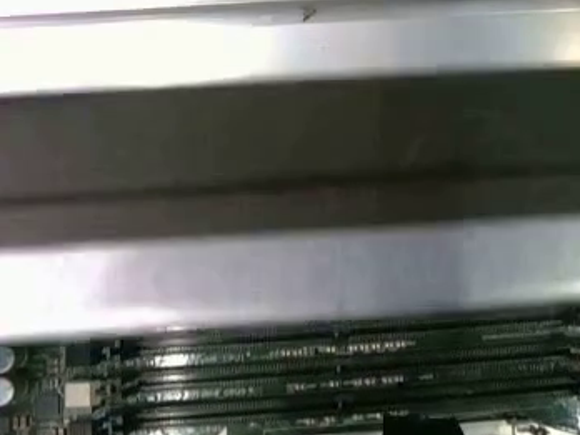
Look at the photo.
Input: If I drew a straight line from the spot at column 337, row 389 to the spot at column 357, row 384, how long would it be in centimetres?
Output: 0.6 centimeters
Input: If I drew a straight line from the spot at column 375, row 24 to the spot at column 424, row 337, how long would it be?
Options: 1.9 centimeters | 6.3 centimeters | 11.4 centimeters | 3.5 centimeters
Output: 11.4 centimeters
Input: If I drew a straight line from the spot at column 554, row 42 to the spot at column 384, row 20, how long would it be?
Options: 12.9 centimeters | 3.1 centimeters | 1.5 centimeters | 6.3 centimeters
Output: 6.3 centimeters
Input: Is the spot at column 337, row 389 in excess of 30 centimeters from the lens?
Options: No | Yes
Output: No
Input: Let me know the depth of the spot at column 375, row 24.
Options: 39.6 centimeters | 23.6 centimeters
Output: 23.6 centimeters
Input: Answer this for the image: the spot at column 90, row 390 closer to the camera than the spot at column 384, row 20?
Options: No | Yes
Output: Yes
